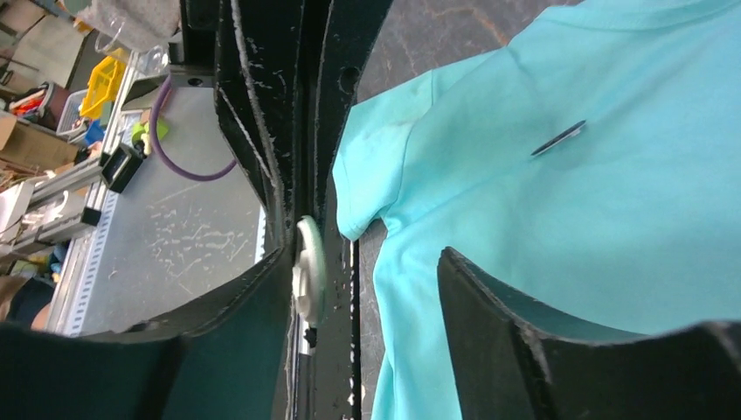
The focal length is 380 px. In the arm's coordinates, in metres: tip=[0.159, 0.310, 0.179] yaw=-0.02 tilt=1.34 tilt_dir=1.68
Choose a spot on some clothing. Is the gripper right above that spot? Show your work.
Clothing: at (598, 222)
Spot straight below the gripper: (471, 313)
Error right in the image ~ 0.096 m
Error up in the image ~ 0.055 m
Image right, in the arm's axes = (cos(yaw), sin(yaw)) = (cos(-0.02), sin(-0.02)) = (1.000, -0.020)
Image up, in the arm's axes = (-sin(yaw), cos(yaw)) = (0.020, 1.000)
Move = error right * image right + error up * image up = 0.096 * (1.000, -0.020) + 0.055 * (0.020, 1.000) = (0.097, 0.053) m
New position = tip + move = (0.159, 0.310) + (0.097, 0.053) = (0.256, 0.363) m
Distance to move = sqrt(0.097**2 + 0.053**2) = 0.111 m
Lined up (within 0.02 m)? 0.111 >= 0.02, so no
